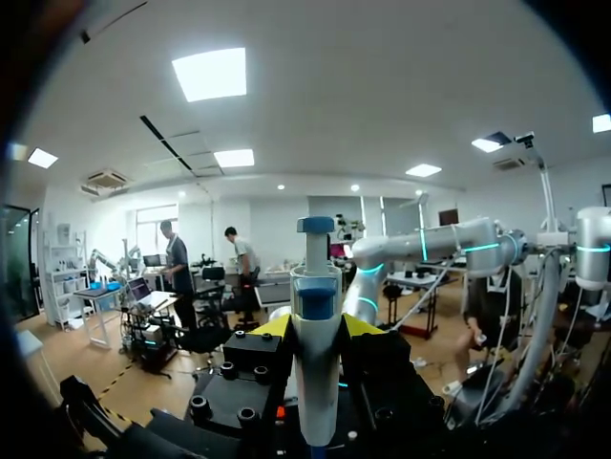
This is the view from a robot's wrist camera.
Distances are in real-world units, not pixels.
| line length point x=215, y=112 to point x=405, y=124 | 2.26 meters |
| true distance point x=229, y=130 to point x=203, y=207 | 3.34 meters |
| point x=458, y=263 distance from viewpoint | 2.68 meters |
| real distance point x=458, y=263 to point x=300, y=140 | 3.09 meters |
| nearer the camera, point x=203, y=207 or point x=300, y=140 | Point x=300, y=140 |
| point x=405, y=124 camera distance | 2.13 meters |
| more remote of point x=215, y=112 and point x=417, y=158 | Point x=417, y=158 |
